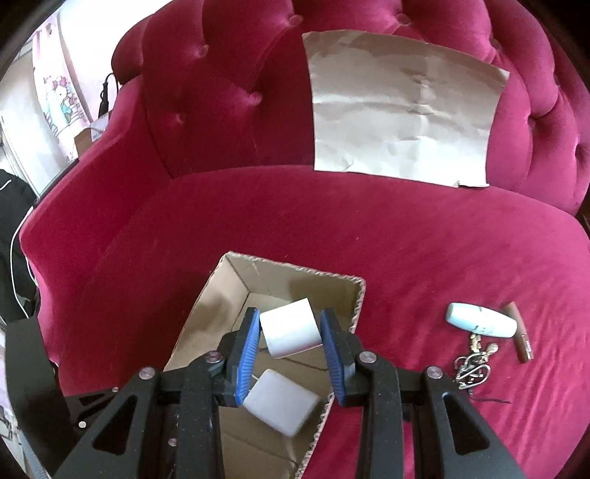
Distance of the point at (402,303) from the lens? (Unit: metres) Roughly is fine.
0.21 m
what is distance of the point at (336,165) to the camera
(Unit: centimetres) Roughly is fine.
35 cm
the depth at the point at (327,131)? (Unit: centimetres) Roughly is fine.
33 cm
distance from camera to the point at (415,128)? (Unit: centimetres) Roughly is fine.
28 cm
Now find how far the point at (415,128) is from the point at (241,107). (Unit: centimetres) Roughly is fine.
31 cm
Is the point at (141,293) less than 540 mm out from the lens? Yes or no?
yes
